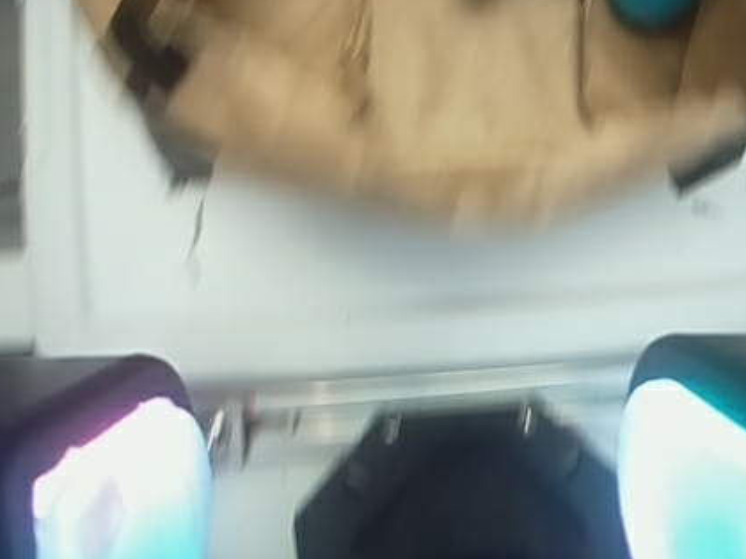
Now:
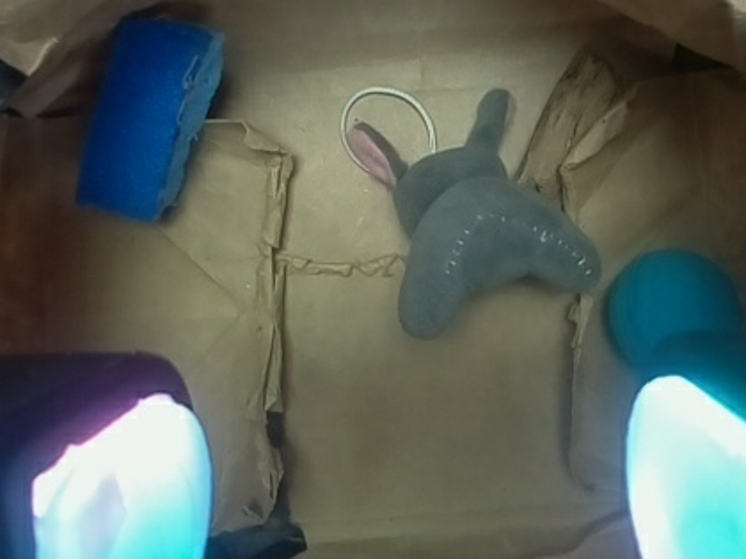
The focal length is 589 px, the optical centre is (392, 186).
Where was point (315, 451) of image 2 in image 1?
[390, 97]
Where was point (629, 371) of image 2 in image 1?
[626, 37]
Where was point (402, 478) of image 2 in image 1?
[455, 117]
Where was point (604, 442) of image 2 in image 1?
[608, 90]
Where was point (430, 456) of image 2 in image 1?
[477, 101]
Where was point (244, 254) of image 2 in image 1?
out of view
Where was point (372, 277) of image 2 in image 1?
out of view
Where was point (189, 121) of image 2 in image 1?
out of view
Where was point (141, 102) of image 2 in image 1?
out of view
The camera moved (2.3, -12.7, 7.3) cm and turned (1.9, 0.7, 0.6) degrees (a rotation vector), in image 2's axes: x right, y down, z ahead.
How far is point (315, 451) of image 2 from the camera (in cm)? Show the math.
Match in image 1: (390, 97)
Lens distortion: small
Without the rotation = (390, 97) rotated by (-1.9, -0.7, -0.6) degrees = (382, 117)
Disparity in y = 117 − 451 = -334 px
Pixels from centre = 117 − 186 = -69 px
Depth = (focal length × move down − pixels from centre × move ahead) / disparity = (589 × (-12.7) − (-69) × 7.3) / (-334) = (-7480.3 − (-503.7)) / (-334) = -6976.6 / (-334) = 20.9 cm
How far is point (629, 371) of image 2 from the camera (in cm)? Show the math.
Match in image 1: (626, 37)
Lens distortion: small
Without the rotation = (626, 37) rotated by (-1.9, -0.7, -0.6) degrees = (614, 56)
Disparity in y = 56 − 371 = -315 px
Pixels from centre = 56 − 186 = -130 px
Depth = (focal length × move down − pixels from centre × move ahead) / disparity = (589 × (-12.7) − (-130) × 7.3) / (-315) = (-7480.3 − (-949)) / (-315) = -6531.3 / (-315) = 20.7 cm
